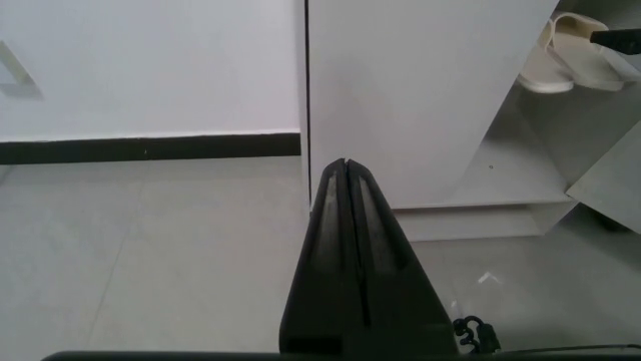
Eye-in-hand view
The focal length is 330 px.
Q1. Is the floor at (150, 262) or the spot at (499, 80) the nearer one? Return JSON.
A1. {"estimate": "spot at (499, 80)"}

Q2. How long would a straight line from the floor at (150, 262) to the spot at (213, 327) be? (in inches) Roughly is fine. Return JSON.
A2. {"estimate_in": 8}

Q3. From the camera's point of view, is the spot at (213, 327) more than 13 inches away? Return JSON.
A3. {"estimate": true}

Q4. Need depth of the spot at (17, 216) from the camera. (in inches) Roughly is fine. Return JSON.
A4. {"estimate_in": 30}

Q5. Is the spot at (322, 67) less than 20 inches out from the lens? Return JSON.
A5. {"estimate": true}

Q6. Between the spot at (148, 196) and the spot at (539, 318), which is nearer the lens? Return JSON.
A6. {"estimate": "spot at (539, 318)"}

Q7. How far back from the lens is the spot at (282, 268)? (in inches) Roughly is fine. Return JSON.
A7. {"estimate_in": 27}

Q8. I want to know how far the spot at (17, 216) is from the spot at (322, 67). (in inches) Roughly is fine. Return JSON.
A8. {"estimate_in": 33}

